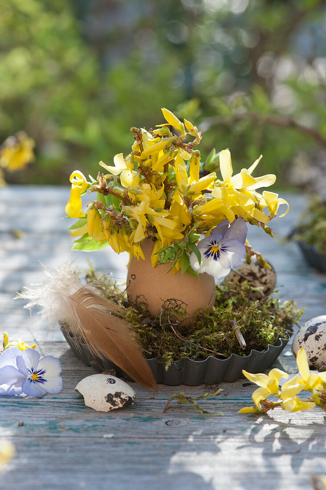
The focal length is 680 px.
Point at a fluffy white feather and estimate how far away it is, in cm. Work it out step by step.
Position in the image: (53, 293)
Endpoints: (38, 312), (75, 269)
Span in the image = √((75 − 38)² + (312 − 269)²) = 57 px
Physical span ≈ 2.9 cm
Depth = focal length × physical span ÷ span in the image = 680 × 2.9 ÷ 57 = 34.6 cm
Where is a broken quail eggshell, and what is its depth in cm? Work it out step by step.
Position in the image: (105, 392)
Endpoints: (75, 387), (135, 397)
Span in the image = √((135 − 75)² + (397 − 387)²) = 61 px
Physical span ≈ 2.8 cm
Depth = focal length × physical span ÷ span in the image = 680 × 2.8 ÷ 61 = 31.2 cm
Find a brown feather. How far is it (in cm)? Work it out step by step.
Position in the image: (107, 333)
Endpoints: (73, 293), (155, 389)
Span in the image = √((155 − 73)² + (389 − 293)²) = 126 px
Physical span ≈ 6.2 cm
Depth = focal length × physical span ÷ span in the image = 680 × 6.2 ÷ 126 = 33.5 cm
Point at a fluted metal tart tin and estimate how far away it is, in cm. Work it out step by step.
Position in the image: (188, 366)
Endpoints: (74, 353), (268, 366)
Span in the image = √((268 − 74)² + (366 − 353)²) = 194 px
Physical span ≈ 9.7 cm
Depth = focal length × physical span ÷ span in the image = 680 × 9.7 ÷ 194 = 34.0 cm
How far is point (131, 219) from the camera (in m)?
0.315
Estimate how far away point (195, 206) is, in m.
0.320
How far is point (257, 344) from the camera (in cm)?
34.5
